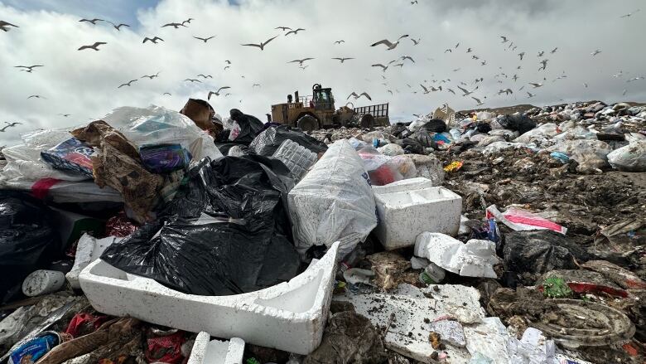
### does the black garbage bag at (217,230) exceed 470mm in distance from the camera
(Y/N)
Y

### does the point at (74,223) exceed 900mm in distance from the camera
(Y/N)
Y

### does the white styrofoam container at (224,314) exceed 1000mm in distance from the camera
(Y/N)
N

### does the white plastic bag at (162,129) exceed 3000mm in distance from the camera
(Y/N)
N

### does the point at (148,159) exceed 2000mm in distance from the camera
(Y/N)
N

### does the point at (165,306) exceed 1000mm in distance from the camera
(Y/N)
N

